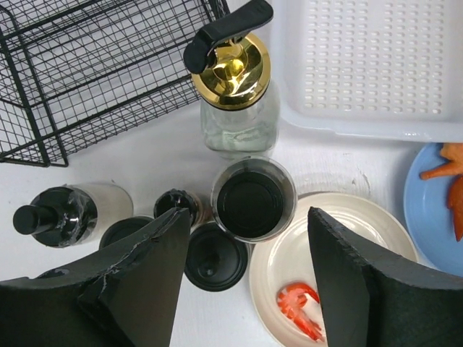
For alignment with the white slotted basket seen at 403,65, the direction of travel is right.
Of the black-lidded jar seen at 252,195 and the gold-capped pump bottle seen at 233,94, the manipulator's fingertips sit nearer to the black-lidded jar.
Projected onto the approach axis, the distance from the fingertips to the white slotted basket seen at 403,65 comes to 278 mm.
